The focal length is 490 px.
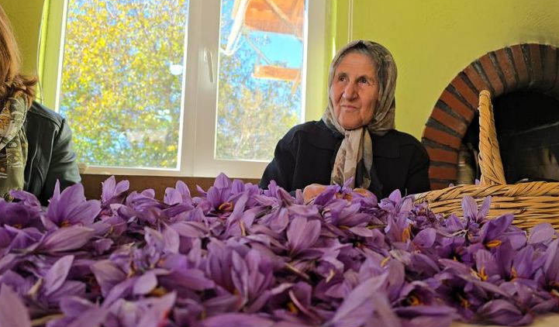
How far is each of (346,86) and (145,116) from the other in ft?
3.15

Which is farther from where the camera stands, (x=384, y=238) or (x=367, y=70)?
(x=367, y=70)

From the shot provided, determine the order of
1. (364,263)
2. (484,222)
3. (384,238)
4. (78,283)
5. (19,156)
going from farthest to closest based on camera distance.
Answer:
(19,156), (484,222), (384,238), (364,263), (78,283)

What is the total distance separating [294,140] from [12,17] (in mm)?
1168

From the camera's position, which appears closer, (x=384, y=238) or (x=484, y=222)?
(x=384, y=238)

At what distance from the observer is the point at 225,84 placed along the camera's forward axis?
6.92 ft

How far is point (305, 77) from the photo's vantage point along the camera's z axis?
7.18 feet

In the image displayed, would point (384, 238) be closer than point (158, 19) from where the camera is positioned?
Yes

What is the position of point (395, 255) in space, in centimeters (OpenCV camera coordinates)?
(7, 6, 31)

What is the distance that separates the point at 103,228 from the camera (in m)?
0.30

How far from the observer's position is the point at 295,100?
86.1 inches

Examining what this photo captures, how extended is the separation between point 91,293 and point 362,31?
2054mm

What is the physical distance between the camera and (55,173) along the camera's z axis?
1426mm

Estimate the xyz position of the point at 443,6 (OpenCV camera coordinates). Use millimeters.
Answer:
(752, -719, 2229)

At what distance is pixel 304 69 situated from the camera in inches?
86.2

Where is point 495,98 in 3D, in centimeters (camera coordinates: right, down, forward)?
(100, -30, 226)

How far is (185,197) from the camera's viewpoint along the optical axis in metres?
0.41

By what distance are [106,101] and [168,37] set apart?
0.37 m

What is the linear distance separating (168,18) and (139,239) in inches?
74.9

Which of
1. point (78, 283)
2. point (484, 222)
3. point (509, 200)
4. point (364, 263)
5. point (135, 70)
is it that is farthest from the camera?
point (135, 70)

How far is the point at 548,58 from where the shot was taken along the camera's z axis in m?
2.20

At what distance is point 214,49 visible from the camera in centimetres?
208

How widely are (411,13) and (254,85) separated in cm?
78
